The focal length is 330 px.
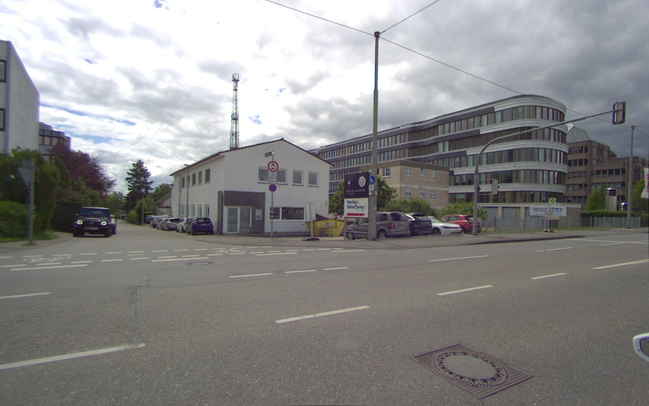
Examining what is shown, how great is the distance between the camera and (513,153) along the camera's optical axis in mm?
56964

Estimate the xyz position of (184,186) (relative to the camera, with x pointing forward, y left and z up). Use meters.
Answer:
(41.21, 17.68, 2.23)

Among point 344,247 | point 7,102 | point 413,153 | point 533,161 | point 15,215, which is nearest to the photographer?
point 344,247

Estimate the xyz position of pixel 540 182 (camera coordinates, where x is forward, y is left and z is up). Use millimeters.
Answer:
(56192, -36072, 3708)

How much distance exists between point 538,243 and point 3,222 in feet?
81.8

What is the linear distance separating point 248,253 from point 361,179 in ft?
27.4

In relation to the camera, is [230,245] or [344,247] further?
[230,245]

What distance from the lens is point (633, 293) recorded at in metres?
5.98

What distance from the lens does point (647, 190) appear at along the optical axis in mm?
47794

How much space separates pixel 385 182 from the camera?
40.3 metres

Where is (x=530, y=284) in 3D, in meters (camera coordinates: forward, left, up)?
(6.56, -4.01, -1.48)

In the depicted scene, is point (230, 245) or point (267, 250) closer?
point (267, 250)

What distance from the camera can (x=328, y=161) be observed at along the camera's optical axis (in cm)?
3429

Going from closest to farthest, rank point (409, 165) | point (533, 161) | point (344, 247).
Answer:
point (344, 247) < point (409, 165) < point (533, 161)

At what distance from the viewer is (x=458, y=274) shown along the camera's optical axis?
7617 mm

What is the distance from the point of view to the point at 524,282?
673cm

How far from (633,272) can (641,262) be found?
2.24 meters

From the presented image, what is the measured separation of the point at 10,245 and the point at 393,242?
1556 centimetres

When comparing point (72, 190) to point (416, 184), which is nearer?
point (72, 190)

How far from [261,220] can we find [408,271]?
76.7 ft

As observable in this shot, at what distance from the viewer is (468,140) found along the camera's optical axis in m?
64.0

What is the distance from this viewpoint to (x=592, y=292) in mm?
5984

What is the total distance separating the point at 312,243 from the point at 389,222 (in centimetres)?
536
